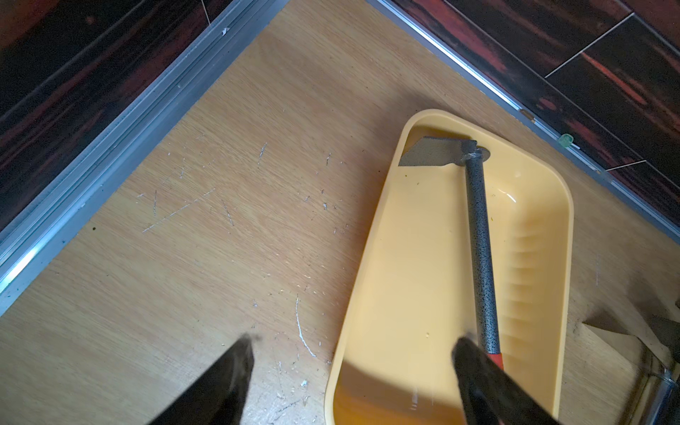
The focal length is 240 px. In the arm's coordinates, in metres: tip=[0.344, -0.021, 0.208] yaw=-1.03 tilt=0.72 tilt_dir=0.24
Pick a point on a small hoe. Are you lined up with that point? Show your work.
Small hoe: at (478, 239)
Where the gripper would land if lowered straight down: (304, 296)
Error right in the picture ≈ 0.205 m
Error up in the picture ≈ 0.062 m
Picture right, in the arm's axes = (cos(yaw), sin(yaw)) = (cos(-1.03), sin(-1.03)) = (0.515, -0.857)
Picture up, in the arm's axes = (-sin(yaw), cos(yaw)) = (0.857, 0.515)
Move = error right × picture right + error up × picture up = 0.205 × (0.515, -0.857) + 0.062 × (0.857, 0.515) = (0.159, -0.144) m
Target = tip + move = (0.344, -0.021) + (0.159, -0.144) = (0.503, -0.165) m
Length of the move = √(0.159² + (-0.144)²) = 0.215 m
Lined up (within 0.02 m)? 0.215 ≥ 0.02, so no
